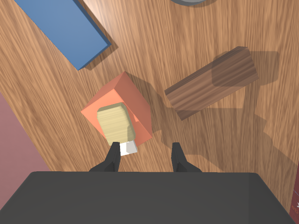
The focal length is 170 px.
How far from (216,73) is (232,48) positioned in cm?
5.2

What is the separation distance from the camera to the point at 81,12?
202 mm

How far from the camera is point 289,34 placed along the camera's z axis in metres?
0.24

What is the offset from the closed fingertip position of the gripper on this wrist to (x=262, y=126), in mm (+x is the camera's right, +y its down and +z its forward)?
(213, -6, 168)

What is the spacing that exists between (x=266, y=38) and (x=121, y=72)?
0.732ft

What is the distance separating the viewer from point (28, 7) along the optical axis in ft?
0.65

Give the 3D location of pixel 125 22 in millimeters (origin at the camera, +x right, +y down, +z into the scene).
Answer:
(-34, -125, 232)

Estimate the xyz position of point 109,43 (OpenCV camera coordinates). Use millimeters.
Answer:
(-55, -93, 227)

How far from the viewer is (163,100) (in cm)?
28.0

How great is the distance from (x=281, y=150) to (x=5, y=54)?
0.51 meters

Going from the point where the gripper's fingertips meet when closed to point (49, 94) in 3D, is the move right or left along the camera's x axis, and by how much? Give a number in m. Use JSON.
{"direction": "left", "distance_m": 0.160}

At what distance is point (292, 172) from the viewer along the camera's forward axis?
0.36 metres

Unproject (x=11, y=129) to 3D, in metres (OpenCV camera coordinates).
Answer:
(-0.984, 0.122, 1.184)

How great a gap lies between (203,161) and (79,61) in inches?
11.32

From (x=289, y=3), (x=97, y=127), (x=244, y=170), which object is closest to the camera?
(x=97, y=127)

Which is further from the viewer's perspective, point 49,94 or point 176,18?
point 49,94

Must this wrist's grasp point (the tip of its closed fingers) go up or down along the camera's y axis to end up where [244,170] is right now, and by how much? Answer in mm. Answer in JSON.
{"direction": "down", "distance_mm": 93}

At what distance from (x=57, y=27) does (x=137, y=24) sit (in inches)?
4.03

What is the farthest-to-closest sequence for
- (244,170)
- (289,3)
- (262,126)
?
(244,170) > (262,126) > (289,3)

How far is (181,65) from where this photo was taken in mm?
258

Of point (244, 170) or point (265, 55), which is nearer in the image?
point (265, 55)

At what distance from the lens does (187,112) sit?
0.858 ft

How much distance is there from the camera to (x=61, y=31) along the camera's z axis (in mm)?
209

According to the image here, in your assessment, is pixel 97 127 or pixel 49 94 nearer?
pixel 97 127

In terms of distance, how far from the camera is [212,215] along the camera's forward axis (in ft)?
0.20

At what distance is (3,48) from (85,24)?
138 mm

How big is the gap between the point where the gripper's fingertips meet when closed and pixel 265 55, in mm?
246
